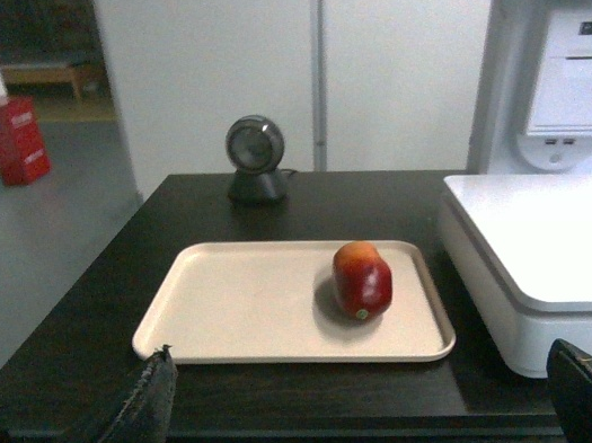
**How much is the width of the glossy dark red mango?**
2.2 in wide.

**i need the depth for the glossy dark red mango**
The depth is 17.0 in.

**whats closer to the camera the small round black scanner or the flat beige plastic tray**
Going with the flat beige plastic tray.

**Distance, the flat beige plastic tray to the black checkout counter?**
They're about 4.2 in apart.

